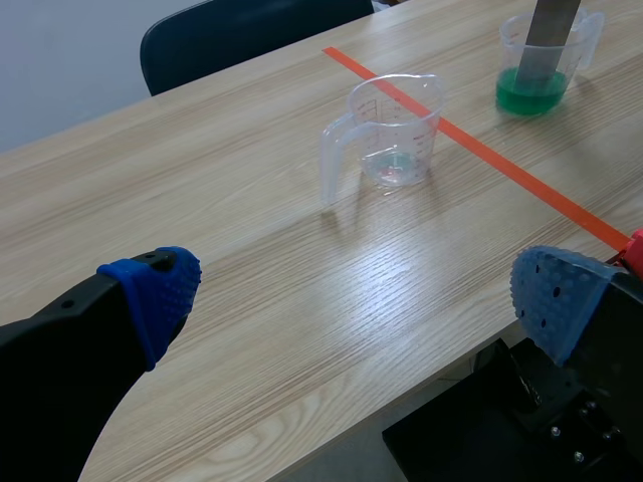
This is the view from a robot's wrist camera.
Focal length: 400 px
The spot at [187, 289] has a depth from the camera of 100 mm.
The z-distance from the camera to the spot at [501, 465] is 433 mm.
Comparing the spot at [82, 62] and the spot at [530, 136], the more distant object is the spot at [82, 62].
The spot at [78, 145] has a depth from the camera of 561 mm.
